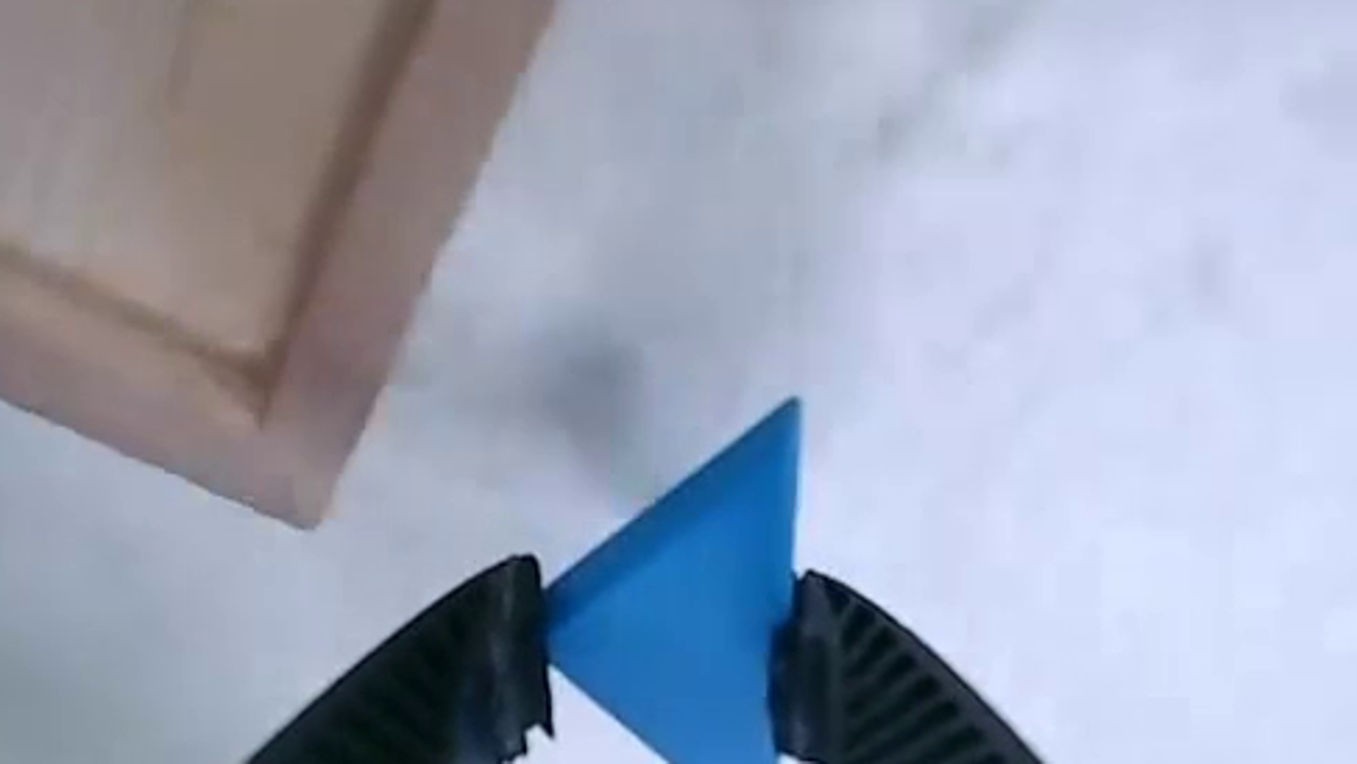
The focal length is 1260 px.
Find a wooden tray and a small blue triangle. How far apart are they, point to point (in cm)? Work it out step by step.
Wooden tray: at (149, 46), depth ≈ 12.1 cm
Small blue triangle: at (670, 617), depth ≈ 12.0 cm
Difference across the image ≈ 7.4 cm
Depth difference = 12.1 − 12.0 = 0.1 cm
Straight-line distance = √(difference across the image² + depth difference²) = √(7.4² + 0.1²) = 7.4 cm
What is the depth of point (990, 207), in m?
0.126
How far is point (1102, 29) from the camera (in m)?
0.118
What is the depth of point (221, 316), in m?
0.135
